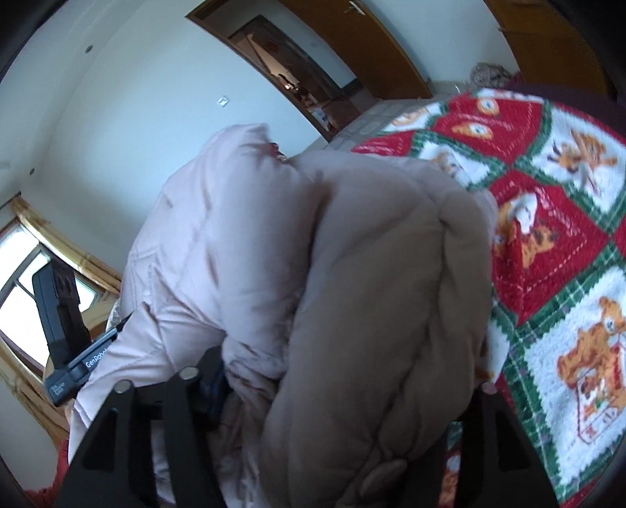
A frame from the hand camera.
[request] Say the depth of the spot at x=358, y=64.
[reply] Around 173 centimetres.
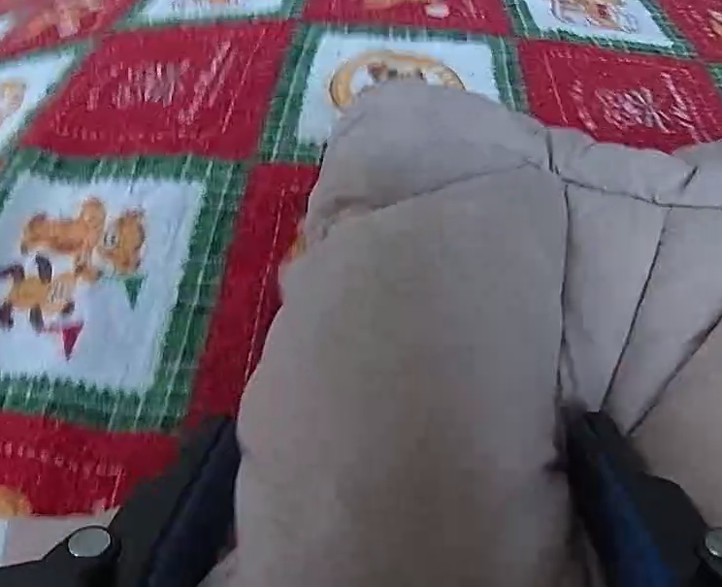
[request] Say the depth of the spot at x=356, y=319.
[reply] Around 10 centimetres.
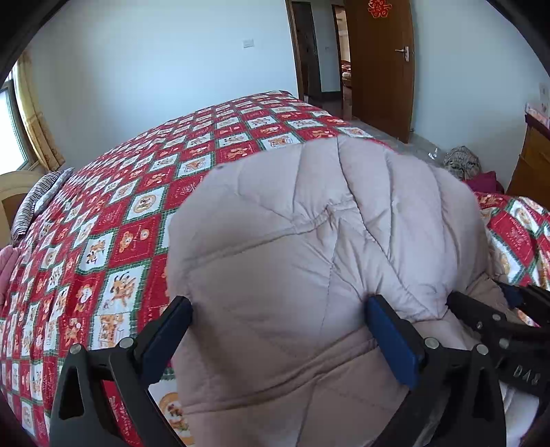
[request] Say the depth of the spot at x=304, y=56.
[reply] Around 264 centimetres.
